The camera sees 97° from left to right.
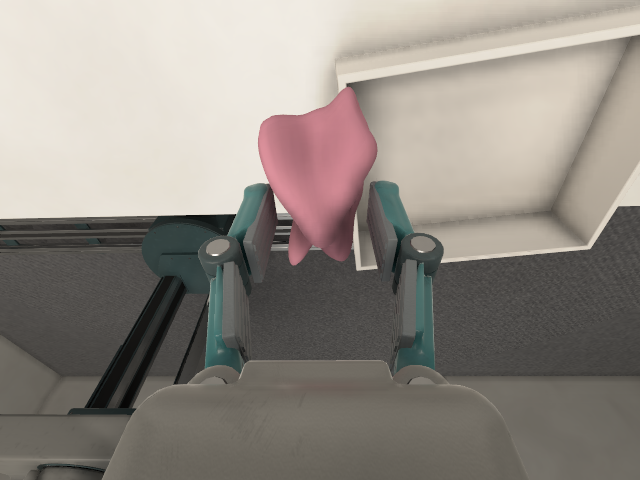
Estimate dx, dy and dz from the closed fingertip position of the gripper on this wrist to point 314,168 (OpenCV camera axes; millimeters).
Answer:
(-3, -20, -16)

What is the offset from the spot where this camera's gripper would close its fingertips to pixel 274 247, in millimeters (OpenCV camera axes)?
(-234, 49, 1312)

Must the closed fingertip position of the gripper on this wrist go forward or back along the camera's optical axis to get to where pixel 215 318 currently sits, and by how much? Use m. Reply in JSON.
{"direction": "back", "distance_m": 0.055}

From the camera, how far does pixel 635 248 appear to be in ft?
4.80

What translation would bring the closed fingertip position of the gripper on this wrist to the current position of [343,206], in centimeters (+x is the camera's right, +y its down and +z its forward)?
(0.9, -0.4, -1.6)

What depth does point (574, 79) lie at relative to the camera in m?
0.33

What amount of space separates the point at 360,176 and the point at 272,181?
3.7 cm

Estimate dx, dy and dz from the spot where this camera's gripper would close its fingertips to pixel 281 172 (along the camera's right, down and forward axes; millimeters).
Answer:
(-16, -16, -24)

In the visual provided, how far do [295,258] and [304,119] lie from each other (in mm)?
77

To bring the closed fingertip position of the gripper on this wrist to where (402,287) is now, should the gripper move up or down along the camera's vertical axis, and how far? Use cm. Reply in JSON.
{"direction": "down", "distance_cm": 2.6}

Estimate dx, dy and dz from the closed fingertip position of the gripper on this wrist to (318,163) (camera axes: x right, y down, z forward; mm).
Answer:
(-1, -22, -15)

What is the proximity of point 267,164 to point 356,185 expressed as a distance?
0.124ft

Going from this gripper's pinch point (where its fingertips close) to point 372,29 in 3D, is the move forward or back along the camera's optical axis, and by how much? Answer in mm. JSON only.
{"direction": "forward", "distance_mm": 166}

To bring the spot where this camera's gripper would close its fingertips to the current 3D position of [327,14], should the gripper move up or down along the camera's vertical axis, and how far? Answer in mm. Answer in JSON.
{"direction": "up", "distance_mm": 225}

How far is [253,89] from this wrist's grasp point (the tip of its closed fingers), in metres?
0.28

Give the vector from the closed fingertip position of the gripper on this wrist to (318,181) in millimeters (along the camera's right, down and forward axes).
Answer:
(-1, -14, -18)

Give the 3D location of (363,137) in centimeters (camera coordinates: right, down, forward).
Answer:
(1.8, -4.2, 11.6)

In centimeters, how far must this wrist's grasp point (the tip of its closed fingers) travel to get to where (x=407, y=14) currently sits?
28.9

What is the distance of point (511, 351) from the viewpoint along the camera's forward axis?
7.160 feet

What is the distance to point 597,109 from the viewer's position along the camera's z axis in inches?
13.63
